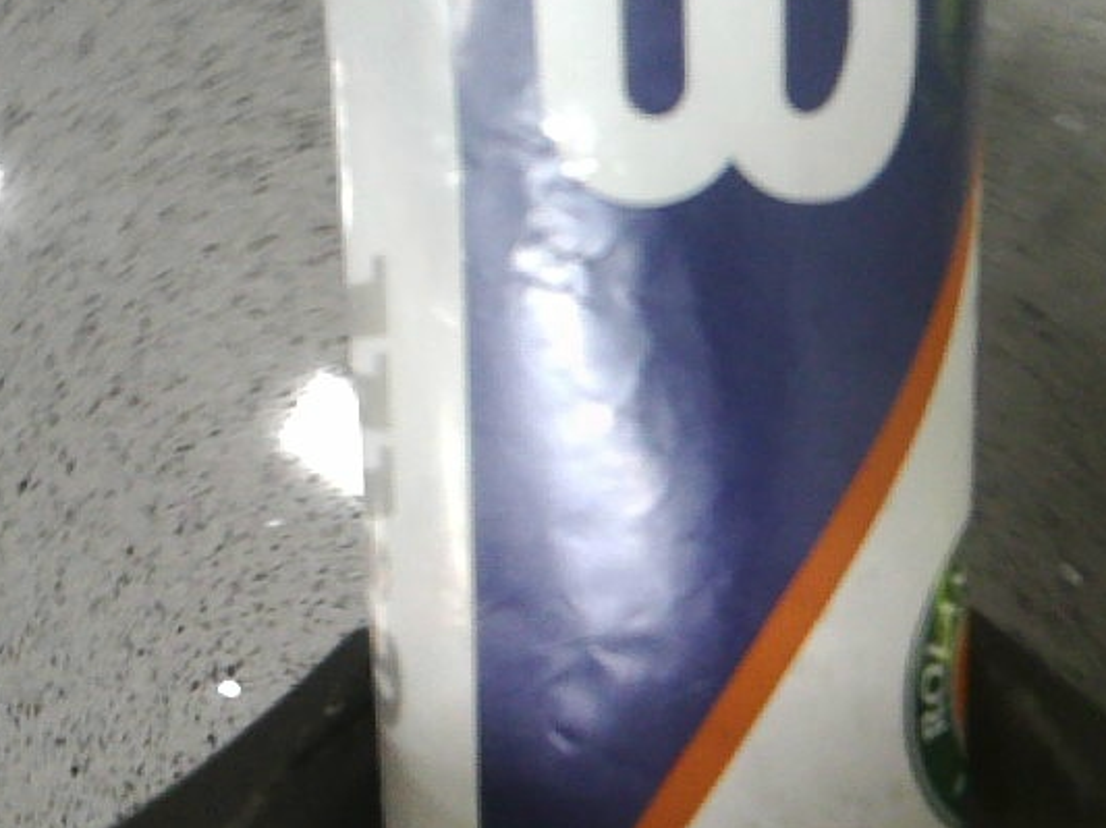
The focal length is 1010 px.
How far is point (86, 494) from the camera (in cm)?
21.8
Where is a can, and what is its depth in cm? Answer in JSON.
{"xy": [673, 459], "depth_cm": 8.0}
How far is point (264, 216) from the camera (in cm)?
21.6
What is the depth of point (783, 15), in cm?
7.8
